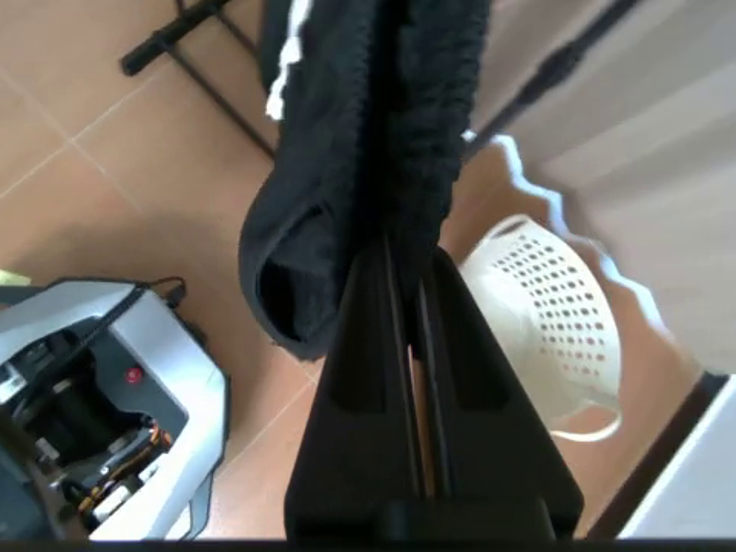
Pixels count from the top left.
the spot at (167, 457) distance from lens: 936 mm
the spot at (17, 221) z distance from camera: 1150 mm
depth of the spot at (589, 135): 1137 mm
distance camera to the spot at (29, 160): 1177 mm
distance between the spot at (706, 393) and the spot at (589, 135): 856 mm
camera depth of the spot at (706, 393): 1420 mm
